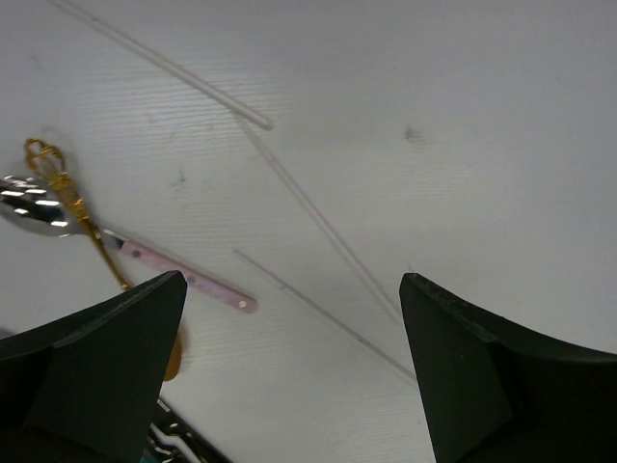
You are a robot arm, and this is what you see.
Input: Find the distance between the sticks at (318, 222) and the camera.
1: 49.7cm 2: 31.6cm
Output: 2
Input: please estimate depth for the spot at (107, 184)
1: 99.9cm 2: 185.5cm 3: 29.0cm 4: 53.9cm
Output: 3
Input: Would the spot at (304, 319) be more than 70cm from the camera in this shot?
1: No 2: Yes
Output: 1
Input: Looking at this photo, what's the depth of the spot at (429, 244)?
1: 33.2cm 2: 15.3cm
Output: 1
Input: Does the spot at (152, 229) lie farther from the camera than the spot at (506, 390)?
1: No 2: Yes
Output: 2
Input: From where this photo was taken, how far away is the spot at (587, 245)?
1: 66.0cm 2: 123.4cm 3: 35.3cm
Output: 3
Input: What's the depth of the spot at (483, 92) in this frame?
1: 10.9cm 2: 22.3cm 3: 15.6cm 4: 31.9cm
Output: 4
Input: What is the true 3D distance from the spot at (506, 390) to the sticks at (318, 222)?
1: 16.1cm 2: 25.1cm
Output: 2
